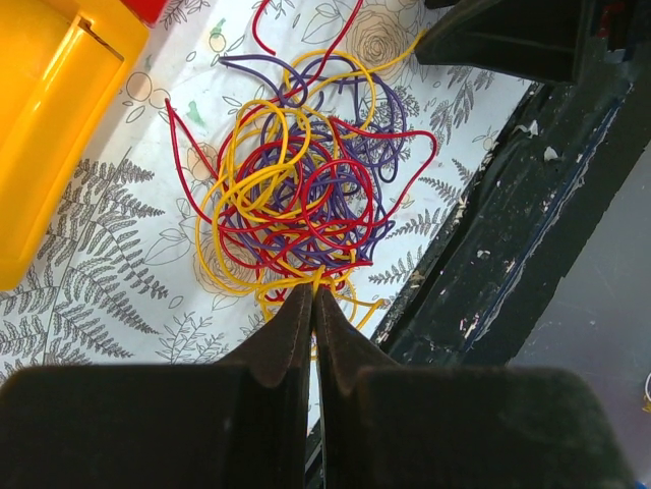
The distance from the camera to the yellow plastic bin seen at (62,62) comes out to 136 millimeters.
